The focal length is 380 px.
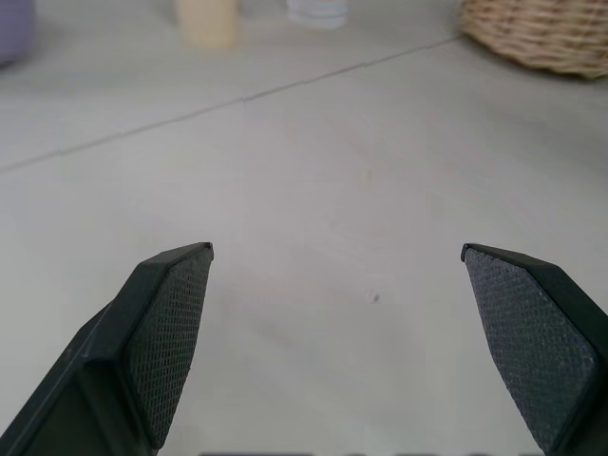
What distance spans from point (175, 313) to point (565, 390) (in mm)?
73

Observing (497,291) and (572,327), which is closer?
(572,327)

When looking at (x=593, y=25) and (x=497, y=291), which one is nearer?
(x=497, y=291)

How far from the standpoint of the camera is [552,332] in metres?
0.07

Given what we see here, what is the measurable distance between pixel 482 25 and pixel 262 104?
0.27 m

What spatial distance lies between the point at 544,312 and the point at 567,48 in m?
0.41

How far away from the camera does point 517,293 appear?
0.08 meters

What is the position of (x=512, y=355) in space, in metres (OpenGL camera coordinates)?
(0.045, -0.027, -0.080)

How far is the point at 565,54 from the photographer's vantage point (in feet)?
1.18

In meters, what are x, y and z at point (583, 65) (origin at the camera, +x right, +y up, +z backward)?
(0.279, 0.164, -0.370)

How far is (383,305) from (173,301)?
10.9 cm

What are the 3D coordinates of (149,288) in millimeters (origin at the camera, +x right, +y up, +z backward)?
(-29, -11, -69)

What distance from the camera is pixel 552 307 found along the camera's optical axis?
66mm

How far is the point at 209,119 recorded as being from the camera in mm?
270

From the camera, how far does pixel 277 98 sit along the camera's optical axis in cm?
30.0

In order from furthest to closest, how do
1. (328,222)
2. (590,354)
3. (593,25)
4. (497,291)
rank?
(593,25), (328,222), (497,291), (590,354)

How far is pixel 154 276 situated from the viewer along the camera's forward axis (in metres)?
0.07

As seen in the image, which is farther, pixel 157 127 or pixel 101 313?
pixel 157 127

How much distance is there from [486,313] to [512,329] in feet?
0.04

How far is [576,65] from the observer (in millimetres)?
368

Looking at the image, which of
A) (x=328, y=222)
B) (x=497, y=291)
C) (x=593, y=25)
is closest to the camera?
(x=497, y=291)

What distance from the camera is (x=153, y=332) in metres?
0.07

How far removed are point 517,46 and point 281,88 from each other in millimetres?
249
